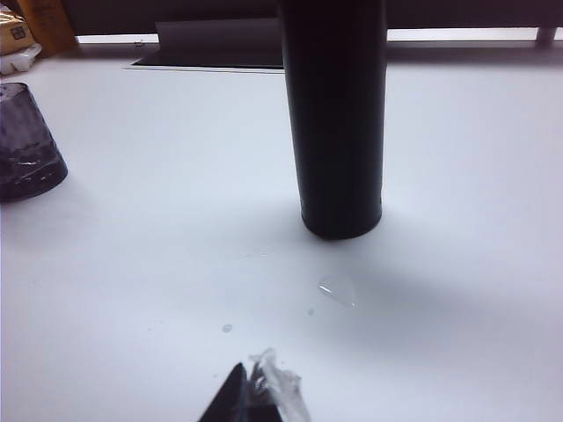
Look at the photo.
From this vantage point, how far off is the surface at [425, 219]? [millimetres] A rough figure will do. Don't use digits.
three hundred eight millimetres
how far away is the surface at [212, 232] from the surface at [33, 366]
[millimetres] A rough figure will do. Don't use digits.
one hundred forty-seven millimetres
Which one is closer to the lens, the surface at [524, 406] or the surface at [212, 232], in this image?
the surface at [524, 406]
